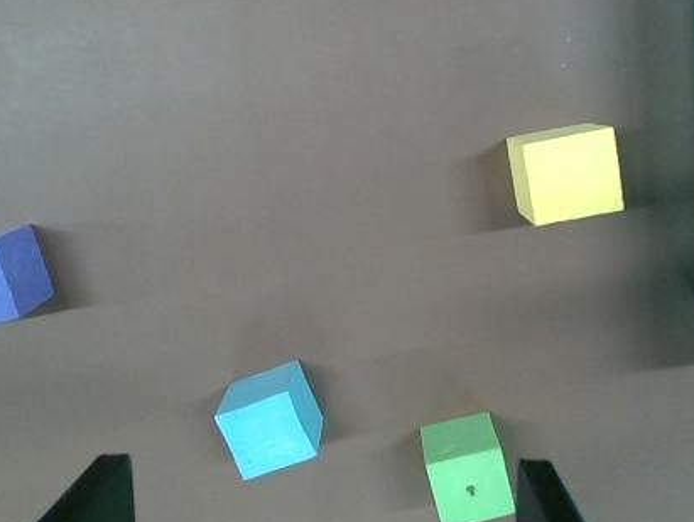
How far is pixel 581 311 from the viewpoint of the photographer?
0.533 m

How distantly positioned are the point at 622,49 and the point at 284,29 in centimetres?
25.7

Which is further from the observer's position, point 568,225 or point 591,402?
point 591,402

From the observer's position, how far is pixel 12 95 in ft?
1.675

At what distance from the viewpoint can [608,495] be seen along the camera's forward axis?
574 millimetres

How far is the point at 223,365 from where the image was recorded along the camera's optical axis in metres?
0.559

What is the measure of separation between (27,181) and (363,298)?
28.5 centimetres

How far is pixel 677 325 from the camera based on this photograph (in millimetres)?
533

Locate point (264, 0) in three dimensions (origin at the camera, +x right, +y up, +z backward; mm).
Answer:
(-62, 195, -484)

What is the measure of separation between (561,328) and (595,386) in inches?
2.39

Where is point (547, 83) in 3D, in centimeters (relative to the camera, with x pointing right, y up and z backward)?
(15.4, 13.6, -48.9)

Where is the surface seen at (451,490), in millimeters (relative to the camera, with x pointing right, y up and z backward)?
(83, -181, -519)

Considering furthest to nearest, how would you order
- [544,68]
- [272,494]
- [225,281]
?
[272,494]
[225,281]
[544,68]

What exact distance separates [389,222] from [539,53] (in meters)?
0.173

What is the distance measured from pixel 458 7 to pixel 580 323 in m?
0.271

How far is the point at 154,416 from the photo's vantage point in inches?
22.59

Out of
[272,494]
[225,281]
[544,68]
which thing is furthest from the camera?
[272,494]

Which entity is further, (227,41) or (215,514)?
(215,514)

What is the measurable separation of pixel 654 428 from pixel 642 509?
79 millimetres

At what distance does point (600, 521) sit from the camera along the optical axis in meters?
0.581

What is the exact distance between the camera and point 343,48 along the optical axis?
49.0cm

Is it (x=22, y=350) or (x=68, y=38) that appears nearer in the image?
(x=68, y=38)

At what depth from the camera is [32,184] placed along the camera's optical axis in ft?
1.732
